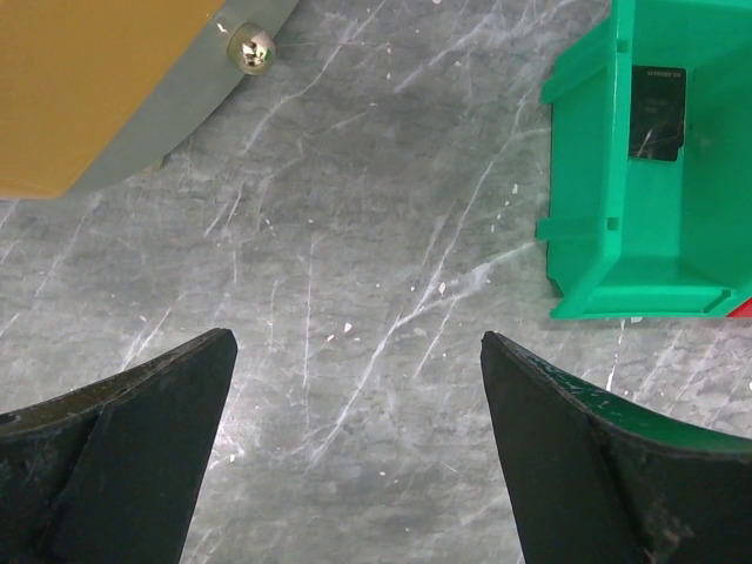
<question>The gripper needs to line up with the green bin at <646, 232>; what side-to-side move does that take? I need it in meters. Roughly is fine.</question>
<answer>0.19m to the right</answer>
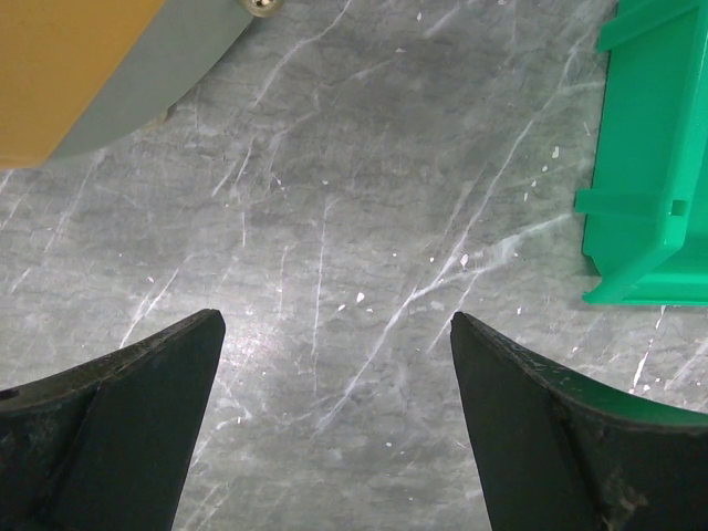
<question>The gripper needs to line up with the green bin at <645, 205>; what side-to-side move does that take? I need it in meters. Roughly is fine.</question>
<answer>0.13m to the right</answer>
